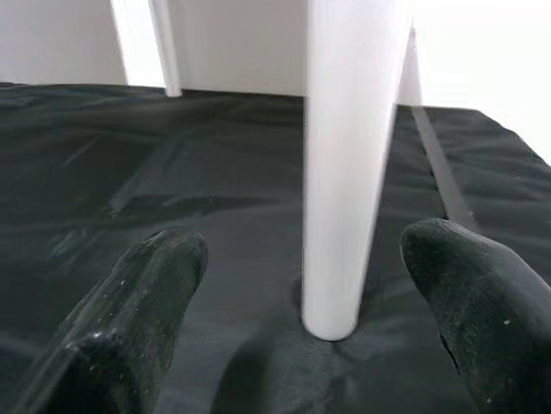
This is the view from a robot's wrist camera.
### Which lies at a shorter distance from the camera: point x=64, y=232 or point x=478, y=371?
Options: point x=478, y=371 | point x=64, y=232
point x=478, y=371

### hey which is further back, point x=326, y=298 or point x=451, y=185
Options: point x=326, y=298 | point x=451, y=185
point x=451, y=185

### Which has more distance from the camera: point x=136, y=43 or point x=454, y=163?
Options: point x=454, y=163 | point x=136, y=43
point x=136, y=43

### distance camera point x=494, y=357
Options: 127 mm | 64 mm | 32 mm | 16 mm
64 mm

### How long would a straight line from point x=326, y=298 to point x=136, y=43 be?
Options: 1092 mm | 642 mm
642 mm

